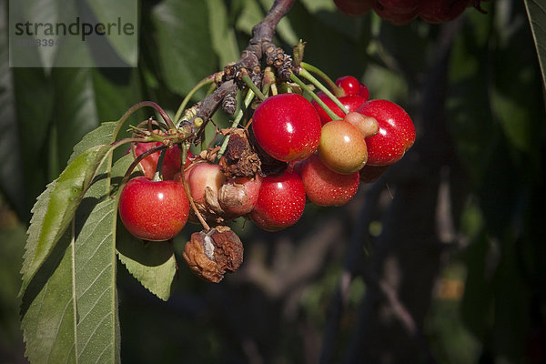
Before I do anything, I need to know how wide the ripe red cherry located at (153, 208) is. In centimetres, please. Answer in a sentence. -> I'd say 2.2 centimetres.
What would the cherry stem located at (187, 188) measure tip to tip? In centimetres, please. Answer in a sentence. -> It's about 2.7 centimetres long.
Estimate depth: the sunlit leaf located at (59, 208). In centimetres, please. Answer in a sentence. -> Its depth is about 25.5 centimetres.
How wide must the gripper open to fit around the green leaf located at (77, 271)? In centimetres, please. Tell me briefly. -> Best guess: 2.9 centimetres.
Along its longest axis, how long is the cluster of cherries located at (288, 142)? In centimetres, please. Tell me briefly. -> 9.6 centimetres.
